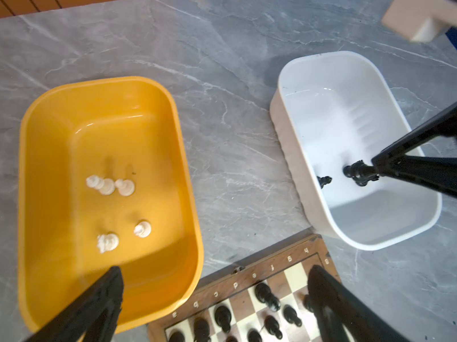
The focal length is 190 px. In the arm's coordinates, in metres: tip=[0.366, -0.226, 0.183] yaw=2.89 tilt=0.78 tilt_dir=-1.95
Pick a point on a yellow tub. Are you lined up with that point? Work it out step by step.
Yellow tub: pixel (38, 177)
Spot straight below the gripper: (202, 255)
Error right in the image ≈ -0.176 m
Error up in the image ≈ 0.075 m
Image right, in the arm's axes = (cos(yaw), sin(yaw)) = (cos(2.89), sin(2.89)) = (-0.969, 0.249)
Image up, in the arm's axes = (-sin(yaw), cos(yaw)) = (-0.249, -0.969)
Move = error right × image right + error up × image up = -0.176 × (-0.969, 0.249) + 0.075 × (-0.249, -0.969) = (0.152, -0.116) m
Goal = tip + move = (0.366, -0.226) + (0.152, -0.116) = (0.518, -0.342) m
Distance to move = √(0.152² + (-0.116)²) = 0.191 m
Lined up (within 0.02 m)? 0.191 ≥ 0.02, so no
